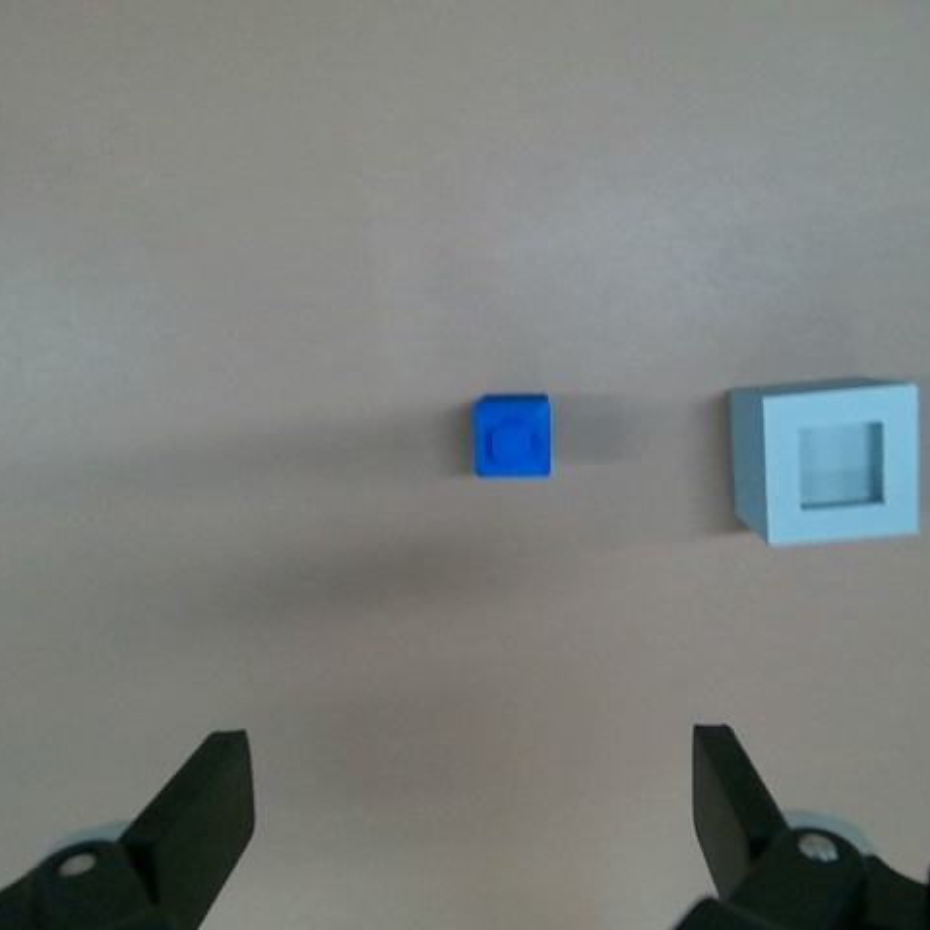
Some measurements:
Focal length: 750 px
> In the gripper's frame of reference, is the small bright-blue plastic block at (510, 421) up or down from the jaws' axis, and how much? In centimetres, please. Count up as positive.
4.2
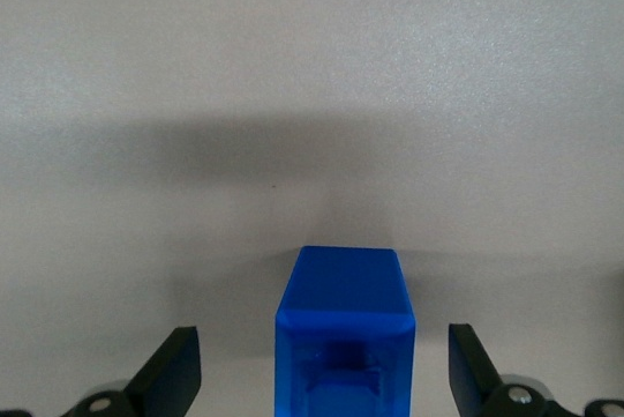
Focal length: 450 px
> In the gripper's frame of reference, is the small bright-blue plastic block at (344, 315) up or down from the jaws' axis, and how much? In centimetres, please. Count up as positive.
0.7
